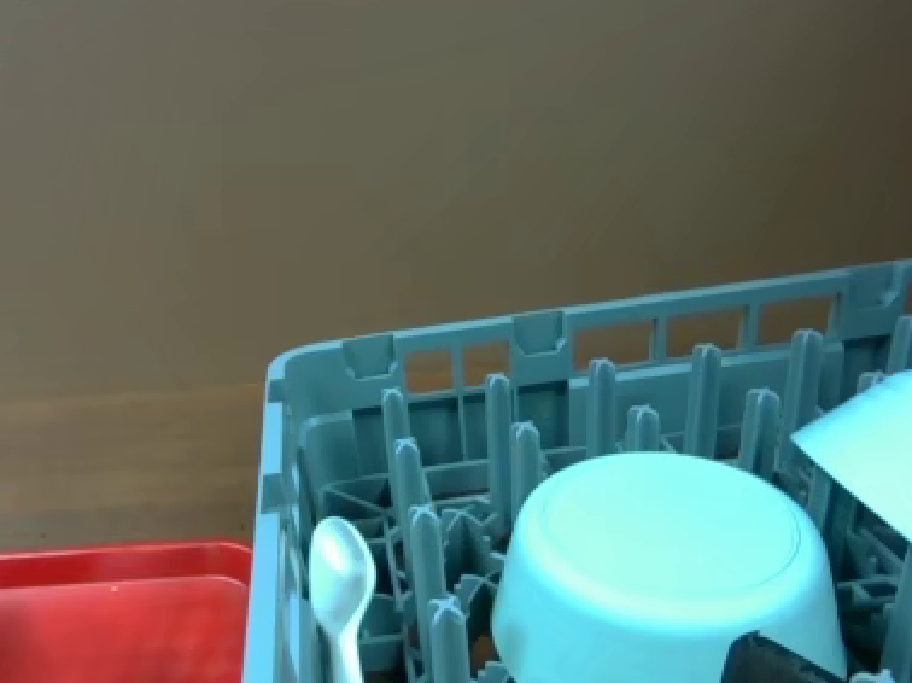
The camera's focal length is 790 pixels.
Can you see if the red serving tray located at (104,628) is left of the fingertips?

Yes.

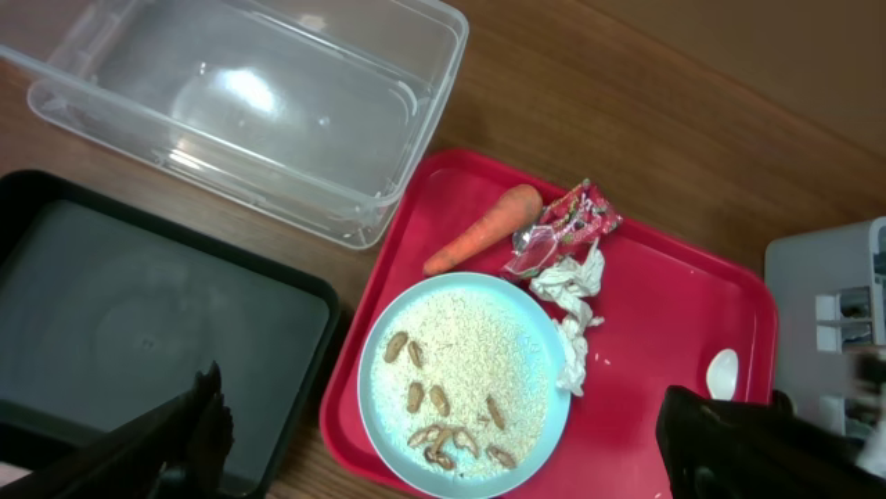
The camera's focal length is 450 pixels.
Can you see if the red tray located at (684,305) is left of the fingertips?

No.

